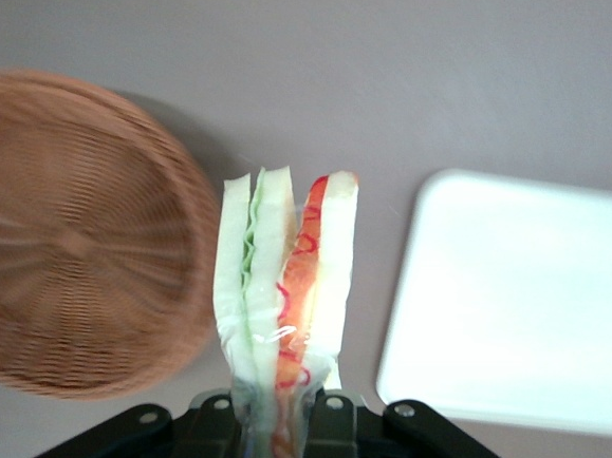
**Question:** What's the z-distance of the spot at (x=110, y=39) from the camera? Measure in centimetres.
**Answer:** 35.1 cm.

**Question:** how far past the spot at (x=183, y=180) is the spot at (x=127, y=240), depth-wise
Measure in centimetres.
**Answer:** 5.8 cm.

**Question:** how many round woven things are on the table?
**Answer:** there is one round woven thing.

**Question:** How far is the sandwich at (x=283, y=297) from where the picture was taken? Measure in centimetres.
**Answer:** 12.0 cm.

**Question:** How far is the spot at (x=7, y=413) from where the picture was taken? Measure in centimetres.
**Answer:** 45.9 cm.

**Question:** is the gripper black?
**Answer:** yes, it's black.

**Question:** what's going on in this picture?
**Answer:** a black gripper is at a wrapped sandwich, with a brown wicker basket on the left and a white tray-like object on the right, over a grey surface.

